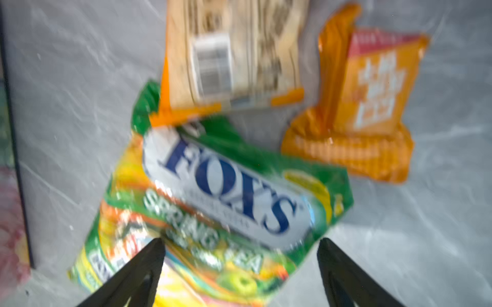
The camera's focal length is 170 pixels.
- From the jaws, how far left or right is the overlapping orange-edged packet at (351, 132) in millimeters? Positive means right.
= 54
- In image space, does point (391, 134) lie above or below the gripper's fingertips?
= above
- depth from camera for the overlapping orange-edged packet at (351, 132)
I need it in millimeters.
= 83
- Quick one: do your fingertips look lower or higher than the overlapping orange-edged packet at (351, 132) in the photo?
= lower
